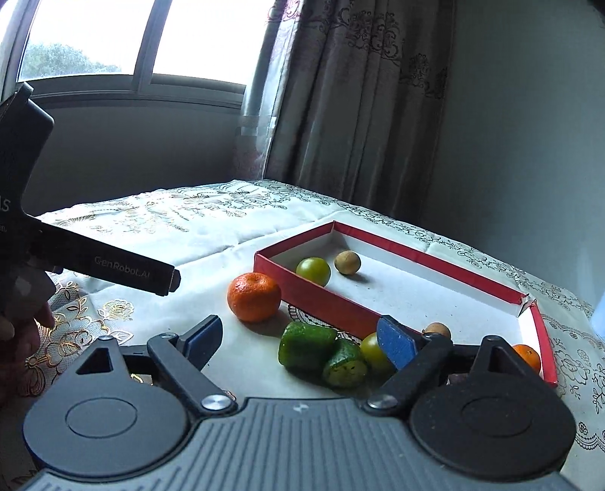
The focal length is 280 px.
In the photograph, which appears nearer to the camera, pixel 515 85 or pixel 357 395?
pixel 357 395

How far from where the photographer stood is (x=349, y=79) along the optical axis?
0.81 meters

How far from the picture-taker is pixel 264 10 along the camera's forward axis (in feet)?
2.43

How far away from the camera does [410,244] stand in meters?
0.50

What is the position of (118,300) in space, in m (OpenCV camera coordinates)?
(-0.154, 0.042, 0.203)

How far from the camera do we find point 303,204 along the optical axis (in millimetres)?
596

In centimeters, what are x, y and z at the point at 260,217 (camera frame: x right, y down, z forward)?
(-6.5, -5.7, 47.1)

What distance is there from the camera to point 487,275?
17.47 inches

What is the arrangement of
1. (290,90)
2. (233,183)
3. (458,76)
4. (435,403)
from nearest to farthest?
(435,403)
(233,183)
(290,90)
(458,76)

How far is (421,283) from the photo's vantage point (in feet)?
1.14

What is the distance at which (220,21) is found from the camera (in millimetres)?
722

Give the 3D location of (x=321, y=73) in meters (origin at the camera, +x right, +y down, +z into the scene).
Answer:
(0.067, -0.547, 0.741)

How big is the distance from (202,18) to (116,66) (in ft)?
1.10

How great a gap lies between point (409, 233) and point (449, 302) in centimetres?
28.4

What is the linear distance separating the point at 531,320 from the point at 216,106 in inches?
38.97

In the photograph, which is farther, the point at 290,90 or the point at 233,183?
the point at 290,90

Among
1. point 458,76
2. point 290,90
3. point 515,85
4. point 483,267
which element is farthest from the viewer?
point 458,76

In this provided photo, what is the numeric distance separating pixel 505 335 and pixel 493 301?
0.223ft

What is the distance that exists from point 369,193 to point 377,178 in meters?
0.07

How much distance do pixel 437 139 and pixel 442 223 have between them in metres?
0.41

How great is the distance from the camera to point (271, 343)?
0.689 feet

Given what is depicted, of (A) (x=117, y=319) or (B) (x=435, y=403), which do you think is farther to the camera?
(A) (x=117, y=319)

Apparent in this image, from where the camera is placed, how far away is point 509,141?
2.904 feet
